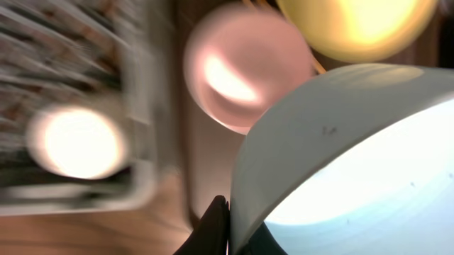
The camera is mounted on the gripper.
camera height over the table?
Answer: 272 mm
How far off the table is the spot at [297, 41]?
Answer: 36 mm
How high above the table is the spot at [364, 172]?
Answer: 151 mm
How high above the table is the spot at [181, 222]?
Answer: 0 mm
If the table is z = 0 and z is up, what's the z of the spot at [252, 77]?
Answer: 21 mm
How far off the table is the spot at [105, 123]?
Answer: 101 mm
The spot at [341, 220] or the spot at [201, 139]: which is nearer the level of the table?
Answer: the spot at [201, 139]
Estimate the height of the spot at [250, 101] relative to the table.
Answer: 20 mm
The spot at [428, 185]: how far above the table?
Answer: 162 mm
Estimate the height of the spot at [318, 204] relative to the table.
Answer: 148 mm
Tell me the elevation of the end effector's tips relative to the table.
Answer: 181 mm
